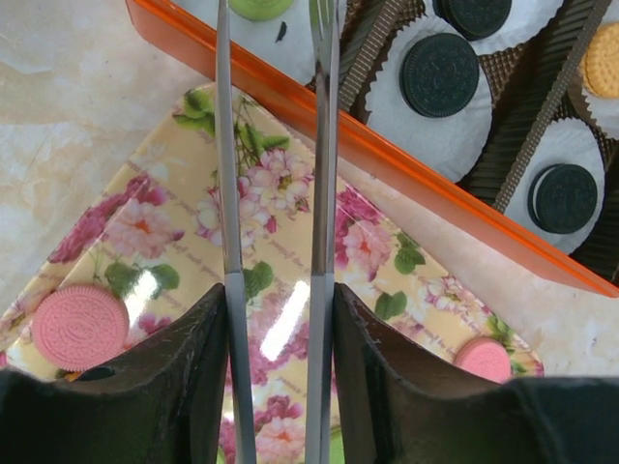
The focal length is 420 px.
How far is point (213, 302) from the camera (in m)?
0.120
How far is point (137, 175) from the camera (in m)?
0.210
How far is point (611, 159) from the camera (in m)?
0.286
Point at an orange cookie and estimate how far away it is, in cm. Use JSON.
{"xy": [614, 65], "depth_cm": 26.9}
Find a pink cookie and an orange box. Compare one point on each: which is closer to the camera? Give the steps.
Pink cookie: at (81, 316), depth: about 20.9 cm
Orange box: at (166, 26), depth: about 17.2 cm
Compare the depths: 17.2 < 20.9
Answer: orange box
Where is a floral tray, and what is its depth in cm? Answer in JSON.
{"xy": [138, 248], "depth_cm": 21.8}
